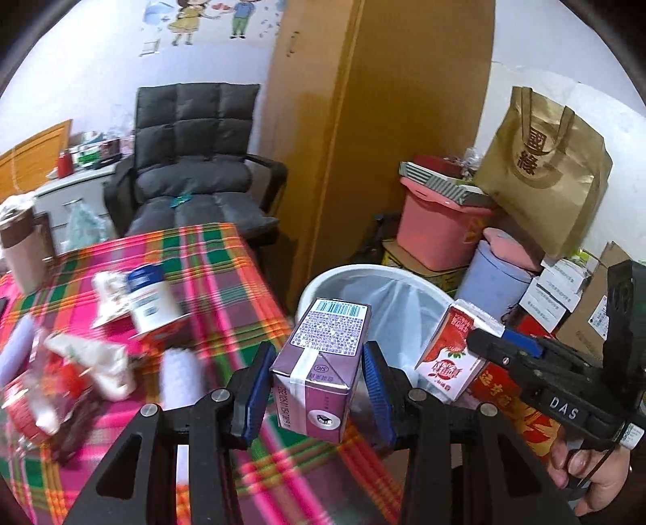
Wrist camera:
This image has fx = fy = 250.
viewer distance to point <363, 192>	61.8 cm
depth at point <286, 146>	72.1 cm
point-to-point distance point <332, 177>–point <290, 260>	31.0 cm
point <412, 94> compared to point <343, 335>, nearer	point <343, 335>
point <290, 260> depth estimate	77.8 cm
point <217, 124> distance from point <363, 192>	52.6 cm
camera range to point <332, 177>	55.9 cm
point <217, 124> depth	63.4 cm
